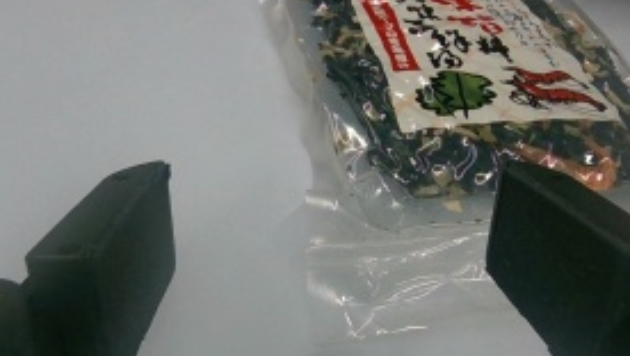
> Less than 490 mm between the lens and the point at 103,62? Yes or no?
yes
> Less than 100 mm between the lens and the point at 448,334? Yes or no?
no
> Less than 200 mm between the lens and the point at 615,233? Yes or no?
yes
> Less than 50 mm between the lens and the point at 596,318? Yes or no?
no
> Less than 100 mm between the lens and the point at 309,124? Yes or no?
no
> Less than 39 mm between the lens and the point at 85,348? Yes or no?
no
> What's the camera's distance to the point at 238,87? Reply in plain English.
The estimated depth of the point at 238,87 from the camera is 230 mm.
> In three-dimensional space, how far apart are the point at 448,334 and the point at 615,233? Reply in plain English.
Straight-line distance, the point at 448,334 to the point at 615,233: 85 mm.
